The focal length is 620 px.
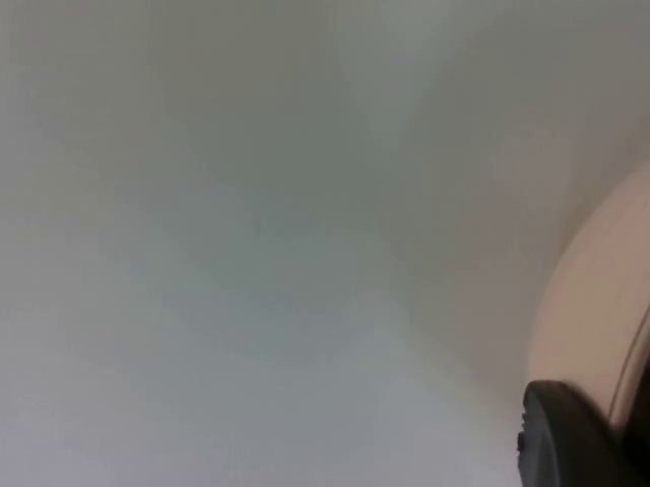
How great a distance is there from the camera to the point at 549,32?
18.0 cm

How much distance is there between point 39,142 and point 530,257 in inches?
5.87

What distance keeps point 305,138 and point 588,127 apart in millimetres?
83

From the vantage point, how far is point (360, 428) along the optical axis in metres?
0.198

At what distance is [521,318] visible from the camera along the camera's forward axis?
0.193 metres

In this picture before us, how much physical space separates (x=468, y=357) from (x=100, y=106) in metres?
0.133

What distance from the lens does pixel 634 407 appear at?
104 mm

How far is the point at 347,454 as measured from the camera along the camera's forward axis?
19.9cm

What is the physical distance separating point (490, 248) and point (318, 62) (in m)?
0.075

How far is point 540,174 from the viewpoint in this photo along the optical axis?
186 mm

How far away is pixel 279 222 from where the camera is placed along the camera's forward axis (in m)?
0.187

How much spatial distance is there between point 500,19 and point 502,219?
2.26 inches

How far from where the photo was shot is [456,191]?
186mm

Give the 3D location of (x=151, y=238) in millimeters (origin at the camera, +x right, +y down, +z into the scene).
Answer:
(-53, -5, 187)

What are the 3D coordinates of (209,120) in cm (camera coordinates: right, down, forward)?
(-3.5, -3.9, 18.2)

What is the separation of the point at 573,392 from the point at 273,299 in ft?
0.325

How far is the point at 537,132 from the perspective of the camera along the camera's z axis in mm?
184

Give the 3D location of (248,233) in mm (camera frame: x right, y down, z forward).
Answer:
(-24, -6, 187)
